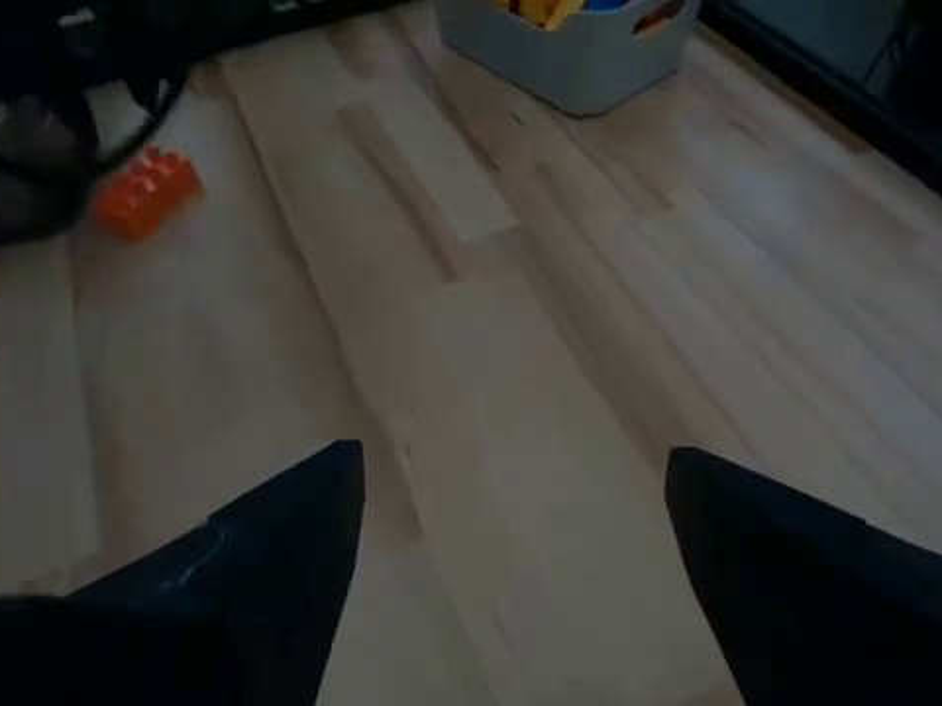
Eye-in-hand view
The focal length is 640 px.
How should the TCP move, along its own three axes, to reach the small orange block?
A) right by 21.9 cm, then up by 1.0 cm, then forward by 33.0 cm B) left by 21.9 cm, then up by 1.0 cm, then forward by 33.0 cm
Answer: B) left by 21.9 cm, then up by 1.0 cm, then forward by 33.0 cm
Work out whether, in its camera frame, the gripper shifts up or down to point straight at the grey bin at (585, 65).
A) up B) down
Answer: A) up
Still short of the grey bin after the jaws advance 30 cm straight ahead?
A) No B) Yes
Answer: B) Yes
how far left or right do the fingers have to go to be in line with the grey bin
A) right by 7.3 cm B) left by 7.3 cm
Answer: A) right by 7.3 cm
